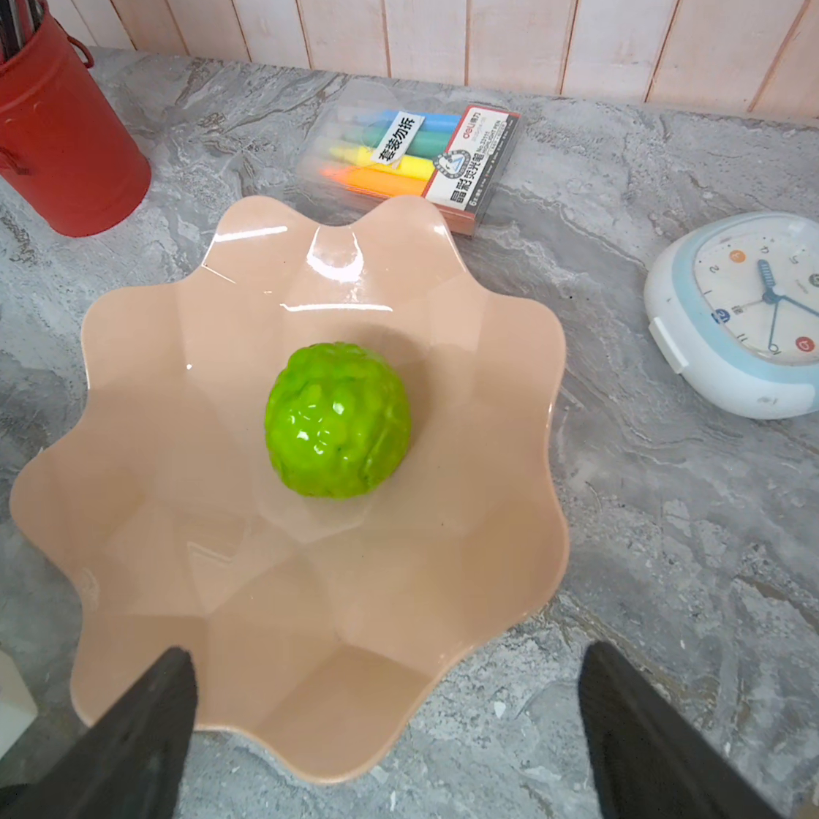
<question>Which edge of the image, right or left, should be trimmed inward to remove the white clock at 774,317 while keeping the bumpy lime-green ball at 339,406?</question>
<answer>right</answer>
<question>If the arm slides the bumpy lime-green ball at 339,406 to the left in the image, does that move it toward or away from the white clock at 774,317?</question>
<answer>away from</answer>
